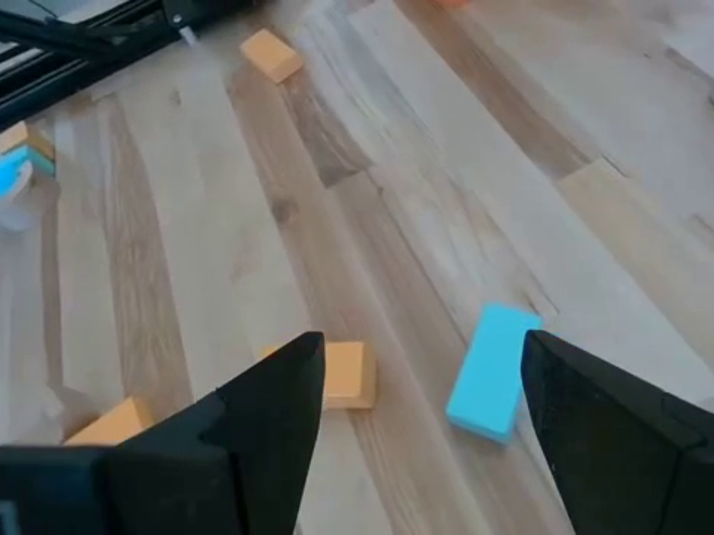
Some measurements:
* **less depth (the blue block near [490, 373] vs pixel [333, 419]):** The blue block near [490, 373]
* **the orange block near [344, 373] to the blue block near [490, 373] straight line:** 7.4 centimetres
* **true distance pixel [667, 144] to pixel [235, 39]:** 40.4 centimetres
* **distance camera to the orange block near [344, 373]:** 25.0 centimetres
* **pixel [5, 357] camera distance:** 36.7 centimetres
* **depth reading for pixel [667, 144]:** 29.2 centimetres
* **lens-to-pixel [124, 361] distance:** 33.3 centimetres
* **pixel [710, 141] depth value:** 28.5 centimetres
